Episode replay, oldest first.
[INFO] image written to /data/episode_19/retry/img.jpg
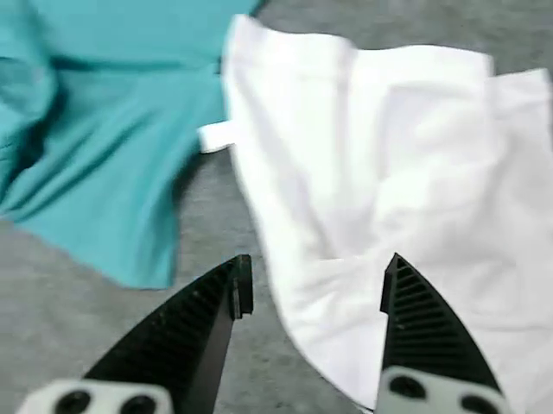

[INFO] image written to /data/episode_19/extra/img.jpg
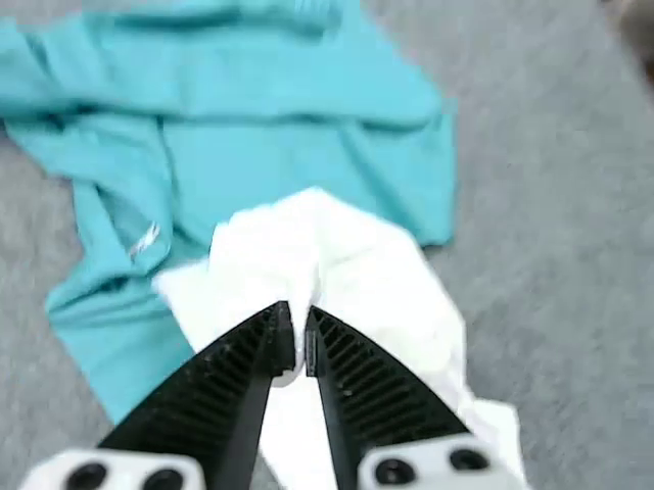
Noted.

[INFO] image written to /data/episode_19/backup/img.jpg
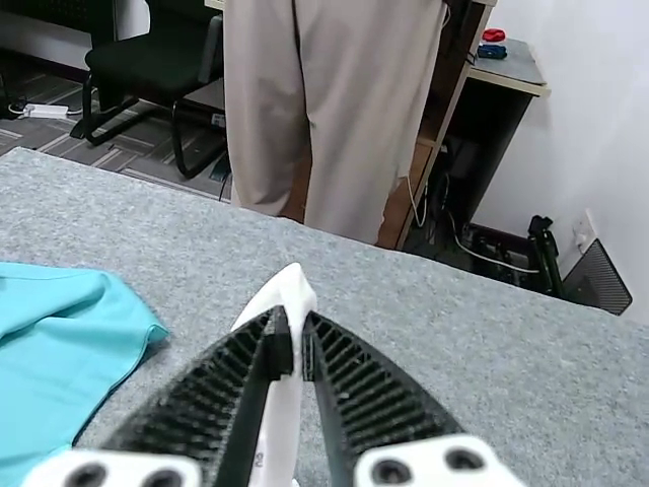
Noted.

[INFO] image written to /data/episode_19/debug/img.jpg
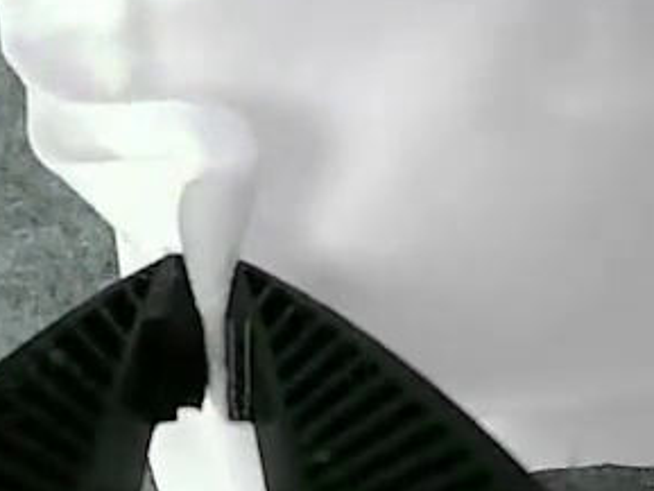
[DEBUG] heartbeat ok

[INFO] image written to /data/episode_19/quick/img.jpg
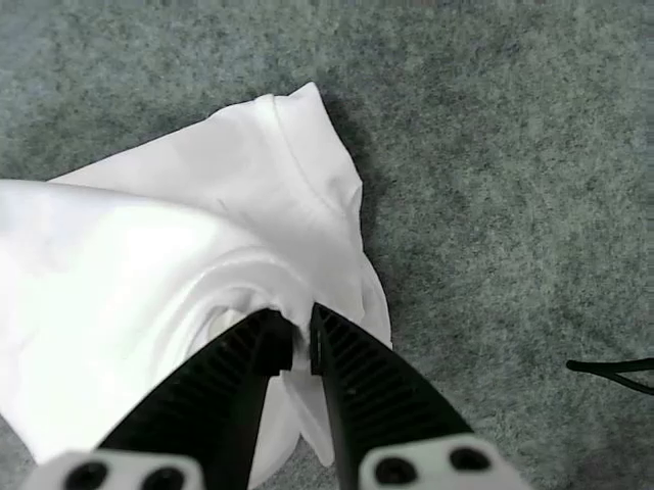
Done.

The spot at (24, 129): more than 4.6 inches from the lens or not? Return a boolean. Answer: True
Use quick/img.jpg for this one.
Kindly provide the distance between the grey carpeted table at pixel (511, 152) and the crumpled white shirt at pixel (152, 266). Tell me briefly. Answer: Approximately 6.5 inches.
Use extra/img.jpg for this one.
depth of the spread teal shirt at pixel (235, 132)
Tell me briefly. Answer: About 11.2 inches from the camera.
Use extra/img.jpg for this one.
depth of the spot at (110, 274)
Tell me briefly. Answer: The camera is 10.4 inches from the spot at (110, 274).
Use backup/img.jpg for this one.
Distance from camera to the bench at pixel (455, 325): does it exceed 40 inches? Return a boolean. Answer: False
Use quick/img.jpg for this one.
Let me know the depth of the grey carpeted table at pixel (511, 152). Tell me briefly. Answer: I'd estimate 8.5 inches.
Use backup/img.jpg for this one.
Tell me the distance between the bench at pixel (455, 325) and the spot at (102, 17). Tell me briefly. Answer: About 84.3 inches.
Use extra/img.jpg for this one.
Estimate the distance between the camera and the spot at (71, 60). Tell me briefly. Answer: Roughly 10.7 inches.
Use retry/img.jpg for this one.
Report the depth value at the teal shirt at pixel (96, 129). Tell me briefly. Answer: About 8.5 inches.
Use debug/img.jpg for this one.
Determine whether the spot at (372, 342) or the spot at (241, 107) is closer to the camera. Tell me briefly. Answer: Pretty sure it's the spot at (372, 342).
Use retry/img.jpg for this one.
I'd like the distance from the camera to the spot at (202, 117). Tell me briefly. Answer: It's roughly 8.2 inches from the lens.
